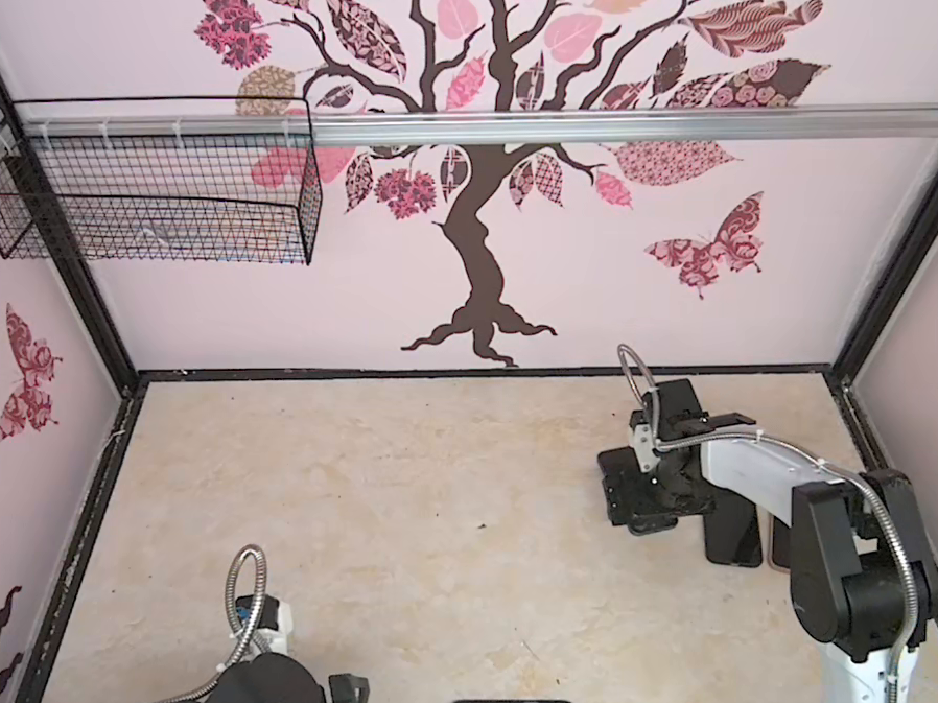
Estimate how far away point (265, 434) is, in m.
1.162
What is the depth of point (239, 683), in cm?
51.1
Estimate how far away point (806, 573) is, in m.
0.610
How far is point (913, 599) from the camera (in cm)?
53.0
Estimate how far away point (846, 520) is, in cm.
59.1
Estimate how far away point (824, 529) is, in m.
0.588
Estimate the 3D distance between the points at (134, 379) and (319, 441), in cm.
35.2
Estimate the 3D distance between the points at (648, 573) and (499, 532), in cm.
20.5
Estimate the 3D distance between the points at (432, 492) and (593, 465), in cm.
24.1
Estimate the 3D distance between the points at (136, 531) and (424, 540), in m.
0.396
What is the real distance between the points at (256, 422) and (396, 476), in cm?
24.8
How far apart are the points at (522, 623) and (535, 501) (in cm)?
18.9
